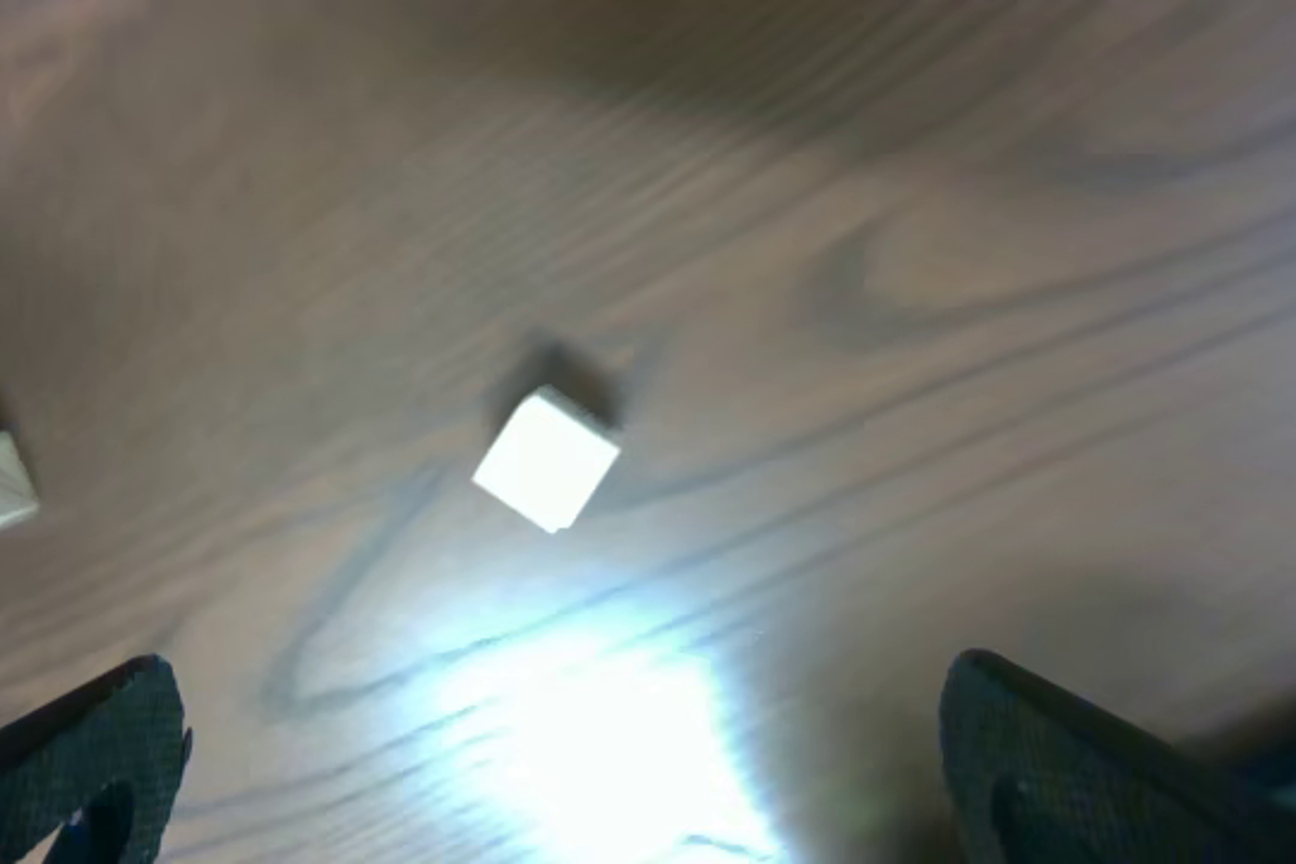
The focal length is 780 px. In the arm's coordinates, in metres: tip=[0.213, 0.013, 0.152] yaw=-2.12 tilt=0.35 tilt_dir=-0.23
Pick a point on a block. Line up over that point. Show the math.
Block: pixel (548, 459)
Spot straight below the gripper: (609, 487)
Error right in the picture: about -0.017 m
Error up in the picture: about 0.013 m
Picture right, in the arm's axes = (cos(yaw), sin(yaw)) = (cos(-2.12), sin(-2.12)) = (-0.522, -0.853)
Picture up, in the arm's axes = (-sin(yaw), cos(yaw)) = (0.853, -0.522)
Move = error right * picture right + error up * picture up = -0.017 * (-0.522, -0.853) + 0.013 * (0.853, -0.522) = (0.020, 0.008) m
Goal = tip + move = (0.213, 0.013) + (0.020, 0.008) = (0.233, 0.021) m
Length of the move = sqrt(0.020^2 + 0.008^2) = 0.022 m
Lined up already (within 0.02 m)? 0.022 >= 0.02, so no
